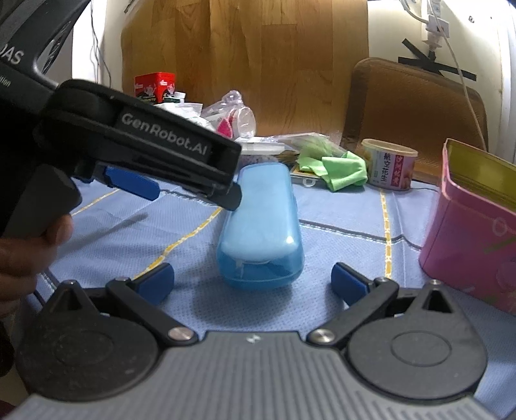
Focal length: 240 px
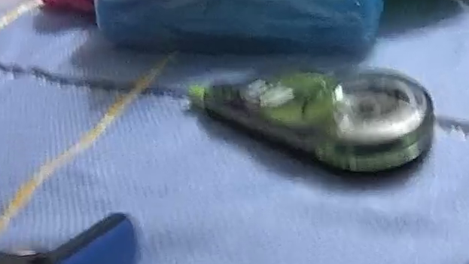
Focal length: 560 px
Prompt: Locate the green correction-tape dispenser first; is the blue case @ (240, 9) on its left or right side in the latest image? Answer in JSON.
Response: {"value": "left"}

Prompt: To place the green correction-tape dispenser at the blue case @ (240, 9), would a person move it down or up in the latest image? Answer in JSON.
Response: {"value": "up"}

